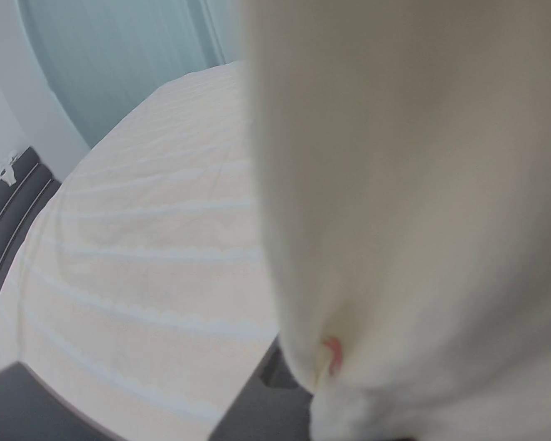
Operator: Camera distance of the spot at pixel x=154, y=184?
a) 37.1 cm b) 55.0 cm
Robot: a) 37.1 cm
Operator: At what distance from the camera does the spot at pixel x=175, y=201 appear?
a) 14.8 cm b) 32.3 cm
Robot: b) 32.3 cm
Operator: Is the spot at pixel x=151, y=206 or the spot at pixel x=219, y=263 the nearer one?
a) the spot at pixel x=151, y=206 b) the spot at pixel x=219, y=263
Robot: b) the spot at pixel x=219, y=263
